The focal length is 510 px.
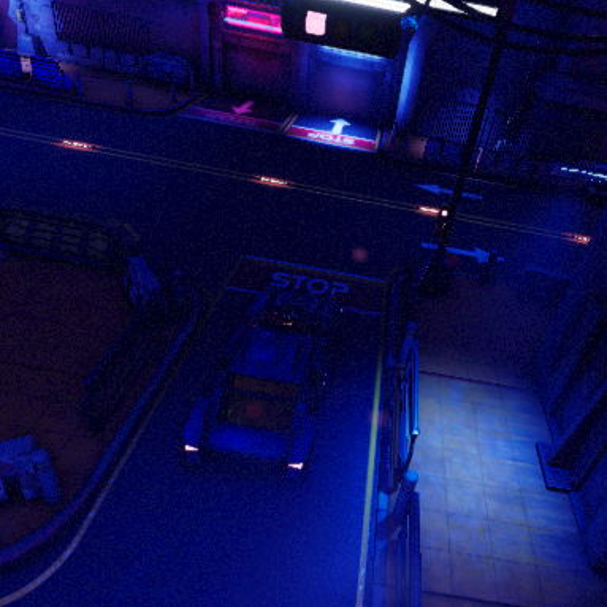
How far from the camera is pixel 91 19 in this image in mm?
28902

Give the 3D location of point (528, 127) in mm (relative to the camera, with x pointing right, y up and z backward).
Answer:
(11120, 8617, -24016)

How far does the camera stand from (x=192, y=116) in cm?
2565

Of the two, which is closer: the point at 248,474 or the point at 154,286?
the point at 248,474

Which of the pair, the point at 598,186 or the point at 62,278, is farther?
the point at 598,186

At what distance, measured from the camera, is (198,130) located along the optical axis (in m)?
24.0

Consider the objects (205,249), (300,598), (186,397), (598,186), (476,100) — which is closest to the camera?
(300,598)

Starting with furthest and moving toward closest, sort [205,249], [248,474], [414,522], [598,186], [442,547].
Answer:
[598,186] → [205,249] → [248,474] → [442,547] → [414,522]

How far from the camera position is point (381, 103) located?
94.4 feet

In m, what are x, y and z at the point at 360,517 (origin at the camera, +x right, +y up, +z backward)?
(0.99, -3.60, -8.32)

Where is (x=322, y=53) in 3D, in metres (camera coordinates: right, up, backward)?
(1.21, 13.30, -27.71)

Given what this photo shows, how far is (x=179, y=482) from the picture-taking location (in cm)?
872

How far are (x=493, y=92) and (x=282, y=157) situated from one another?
11.8 m

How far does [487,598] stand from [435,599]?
2.67 feet

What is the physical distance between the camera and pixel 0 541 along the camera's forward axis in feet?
24.8

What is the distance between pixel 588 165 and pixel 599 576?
6375 mm

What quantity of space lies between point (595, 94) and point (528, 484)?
1991 cm

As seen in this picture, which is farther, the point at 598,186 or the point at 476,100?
the point at 476,100

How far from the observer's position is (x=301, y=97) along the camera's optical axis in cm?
2893

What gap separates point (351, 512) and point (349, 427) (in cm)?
191

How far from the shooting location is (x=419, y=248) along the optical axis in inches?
658

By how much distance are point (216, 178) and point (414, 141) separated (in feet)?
38.5

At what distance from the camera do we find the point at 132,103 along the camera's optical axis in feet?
81.9
